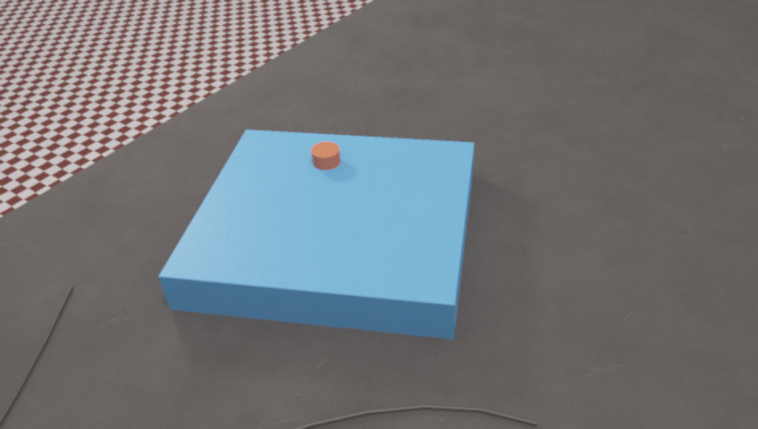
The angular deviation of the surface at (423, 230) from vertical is 90 degrees.
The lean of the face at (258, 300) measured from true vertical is 0 degrees.
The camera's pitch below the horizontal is 40 degrees.
